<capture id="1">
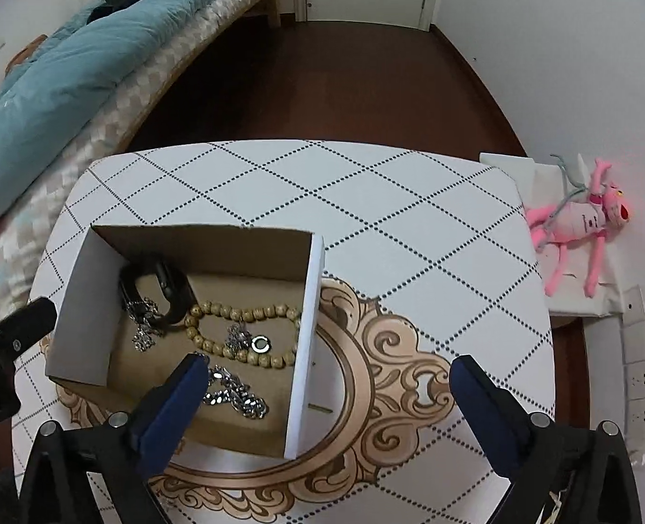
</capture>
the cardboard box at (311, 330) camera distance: 137 mm
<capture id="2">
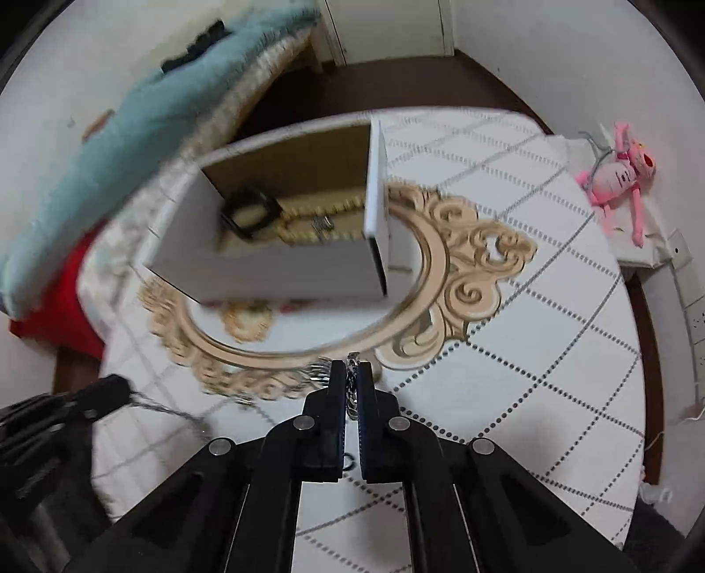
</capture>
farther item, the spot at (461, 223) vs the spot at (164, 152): The spot at (164, 152)
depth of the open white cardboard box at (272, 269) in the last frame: 163 mm
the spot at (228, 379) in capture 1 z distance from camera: 187 mm
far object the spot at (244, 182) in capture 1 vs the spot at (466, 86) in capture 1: The spot at (466, 86) in capture 1
